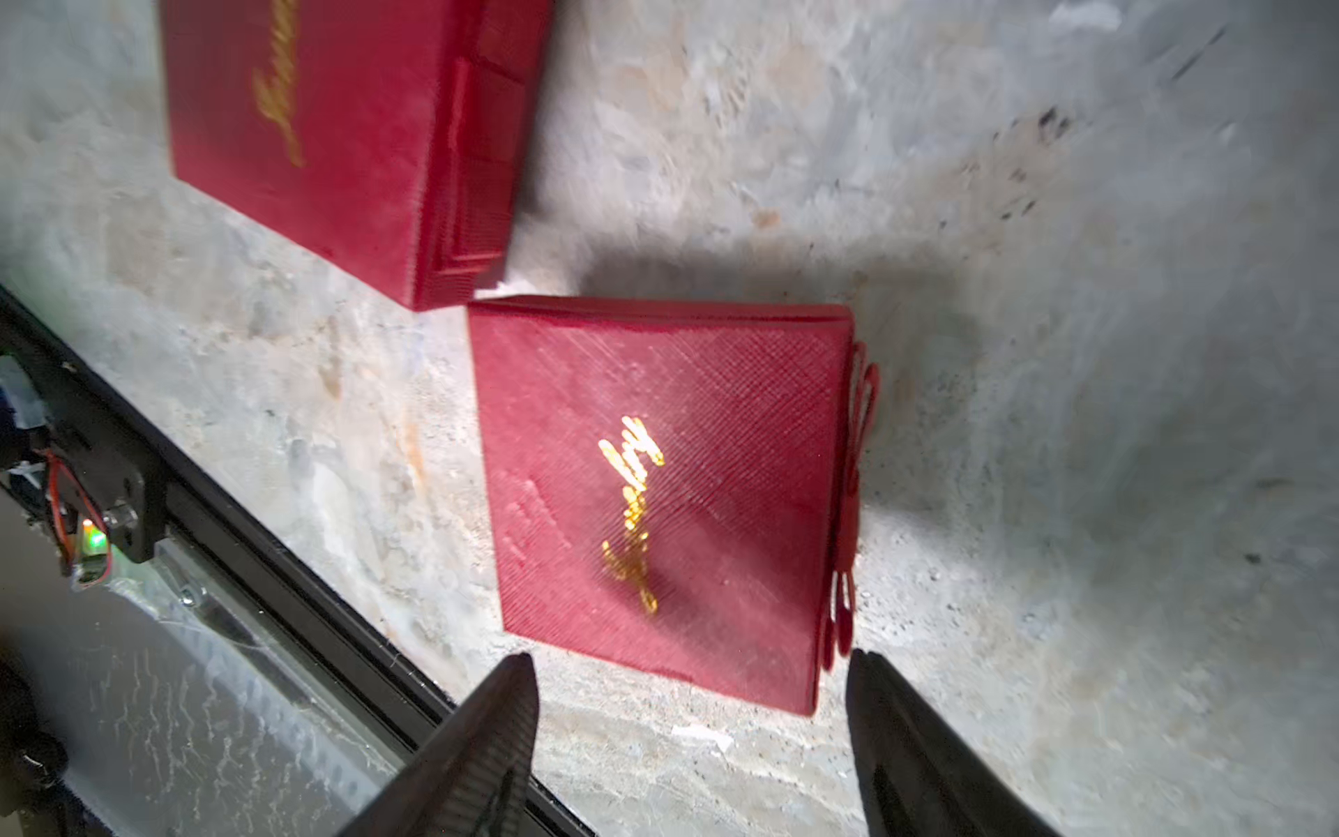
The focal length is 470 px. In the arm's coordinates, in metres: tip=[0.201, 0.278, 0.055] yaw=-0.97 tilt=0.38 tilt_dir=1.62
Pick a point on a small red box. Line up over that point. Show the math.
Small red box: at (351, 114)
Going straight down, the gripper lands at: (705, 633)
Error right in the image: about -0.082 m
Error up in the image: about 0.106 m
Image right, in the arm's axes = (cos(yaw), sin(yaw)) = (cos(-0.97), sin(-0.97)) = (0.565, -0.825)
Image up, in the arm's axes = (-sin(yaw), cos(yaw)) = (0.825, 0.565)
Move = error right * image right + error up * image up = -0.082 * (0.565, -0.825) + 0.106 * (0.825, 0.565) = (0.041, 0.128) m
Target = tip + move = (0.201, 0.278) + (0.041, 0.128) = (0.242, 0.406) m
Distance to move = sqrt(0.041^2 + 0.128^2) = 0.134 m
Already lined up (within 0.02 m)? 0.134 >= 0.02, so no
